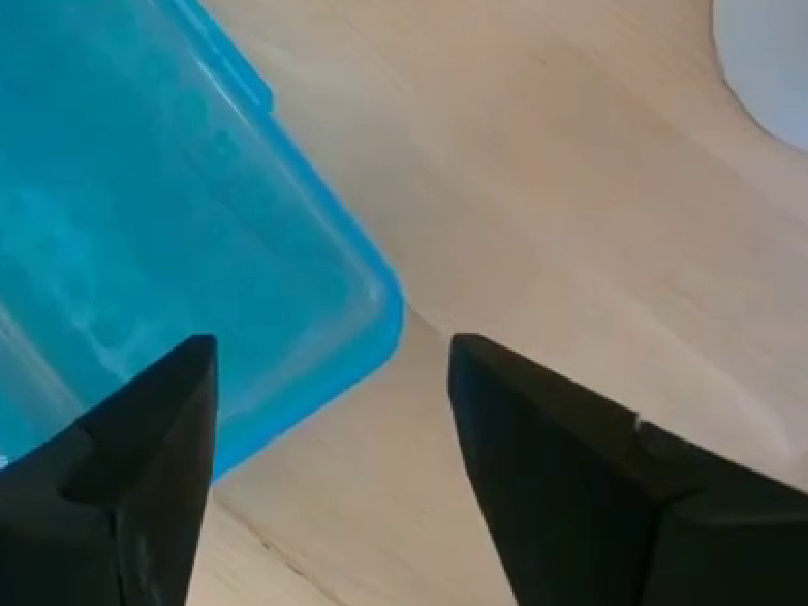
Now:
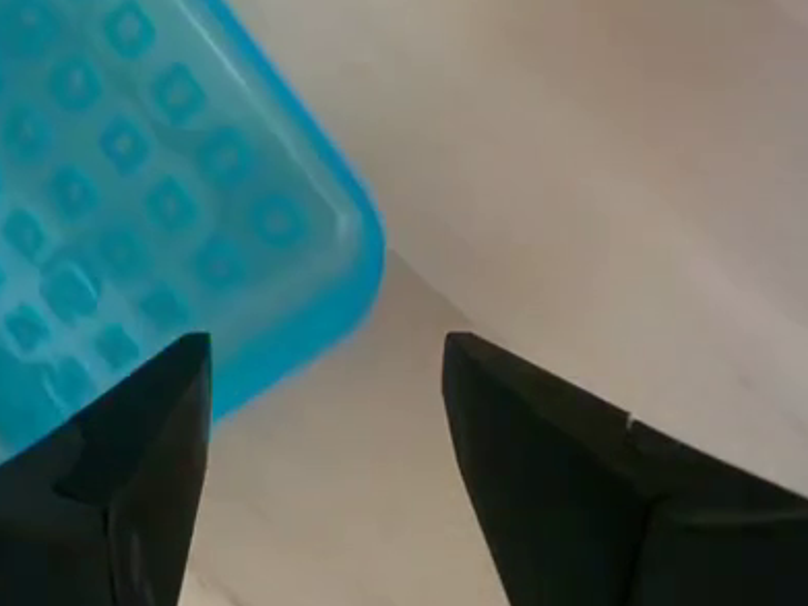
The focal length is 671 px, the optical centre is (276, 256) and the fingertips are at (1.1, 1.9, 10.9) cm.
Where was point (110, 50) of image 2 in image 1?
[207, 164]
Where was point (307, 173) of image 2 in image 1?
[346, 251]
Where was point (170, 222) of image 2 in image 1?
[246, 283]
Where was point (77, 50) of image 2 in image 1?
[184, 164]
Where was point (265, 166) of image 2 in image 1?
[315, 244]
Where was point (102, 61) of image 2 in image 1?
[201, 171]
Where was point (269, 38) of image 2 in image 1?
[319, 154]
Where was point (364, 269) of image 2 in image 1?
[388, 322]
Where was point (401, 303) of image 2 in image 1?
[417, 351]
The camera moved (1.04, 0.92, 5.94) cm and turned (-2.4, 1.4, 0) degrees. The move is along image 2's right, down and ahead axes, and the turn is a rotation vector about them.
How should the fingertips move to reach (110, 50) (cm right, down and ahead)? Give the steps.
Match in image 1: (207, 164)
Lens distortion: small
With the camera's turn undone = (207, 164) rotated by (2.4, -1.4, 0) degrees = (190, 135)
Shift in y = 135 - 50 = 85 px
Pixels from centre = 135 - 256 = -121 px
Depth = (focal length * move down - pixels from centre * move ahead) / shift = (671 * 0.92 - (-121) * 5.94) / 85 = (617.32 - (-718.74)) / 85 = 1336.06 / 85 = 15.7 cm
Right of the camera = (x - centre x) * depth / focal length = (110 - 276) * 15.7 / 671 = -3.9 cm
Down from the camera = (y - centre y) * depth / focal length = (50 - 256) * 15.7 / 671 = -4.8 cm
From the fingertips = (right, down, depth) - fingertips = (-3.9, -4.8, 15.7) - (1.1, 1.9, 10.9) = (-5.0, -6.7, 4.8) cm
Between the fingers? no
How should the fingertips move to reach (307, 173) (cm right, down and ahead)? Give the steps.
Match in image 1: (346, 251)
Lens distortion: small
With the camera's turn undone = (346, 251) rotated by (2.4, -1.4, 0) degrees = (330, 223)
Shift in y = 223 - 173 = 50 px
Pixels from centre = 223 - 256 = -33 px
Depth = (focal length * move down - pixels from centre * move ahead) / shift = (671 * 0.92 - (-33) * 5.94) / 50 = (617.32 - (-196.02)) / 50 = 813.34 / 50 = 16.3 cm
Right of the camera = (x - centre x) * depth / focal length = (307 - 276) * 16.3 / 671 = 0.8 cm
Down from the camera = (y - centre y) * depth / focal length = (173 - 256) * 16.3 / 671 = -2.0 cm
From the fingertips = (right, down, depth) - fingertips = (0.8, -2.0, 16.3) - (1.1, 1.9, 10.9) = (-0.3, -3.9, 5.4) cm
Between the fingers? no
